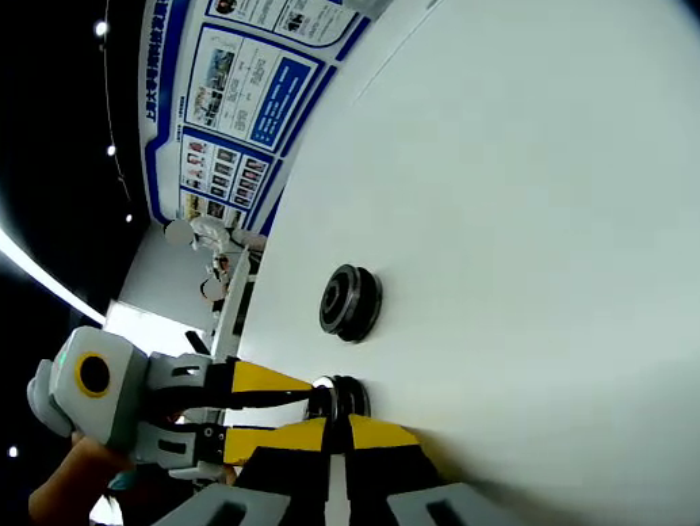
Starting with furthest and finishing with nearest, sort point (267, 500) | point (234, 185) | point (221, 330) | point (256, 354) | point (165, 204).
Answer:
point (165, 204) > point (234, 185) > point (221, 330) > point (256, 354) > point (267, 500)

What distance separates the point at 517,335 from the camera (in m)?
0.08

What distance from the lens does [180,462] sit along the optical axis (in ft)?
0.36

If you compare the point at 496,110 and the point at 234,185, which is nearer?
the point at 496,110

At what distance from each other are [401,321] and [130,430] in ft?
0.60

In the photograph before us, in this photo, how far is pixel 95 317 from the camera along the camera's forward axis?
8.823ft

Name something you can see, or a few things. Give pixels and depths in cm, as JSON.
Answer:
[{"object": "wheel", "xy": [340, 395], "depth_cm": 12.6}]

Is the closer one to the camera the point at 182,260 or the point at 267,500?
the point at 267,500

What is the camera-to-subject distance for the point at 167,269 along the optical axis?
3720 millimetres

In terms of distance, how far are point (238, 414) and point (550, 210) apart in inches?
19.83

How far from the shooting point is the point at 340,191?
0.30 m

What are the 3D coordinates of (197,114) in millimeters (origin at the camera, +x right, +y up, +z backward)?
(-1432, 1452, -2197)

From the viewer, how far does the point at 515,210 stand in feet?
0.30

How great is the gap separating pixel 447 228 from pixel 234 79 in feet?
8.39

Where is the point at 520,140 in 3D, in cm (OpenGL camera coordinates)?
(7.2, 5.3, -9.7)

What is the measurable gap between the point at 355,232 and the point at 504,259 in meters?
0.15

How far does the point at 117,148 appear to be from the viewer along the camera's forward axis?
230.3 cm

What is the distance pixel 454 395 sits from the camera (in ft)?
0.29
